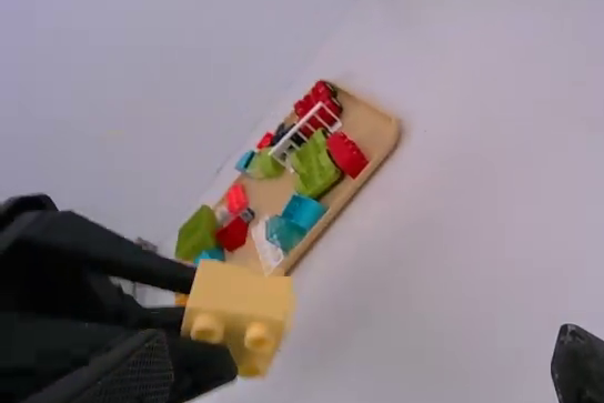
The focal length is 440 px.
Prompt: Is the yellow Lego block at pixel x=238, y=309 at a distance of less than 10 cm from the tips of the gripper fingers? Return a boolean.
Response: True

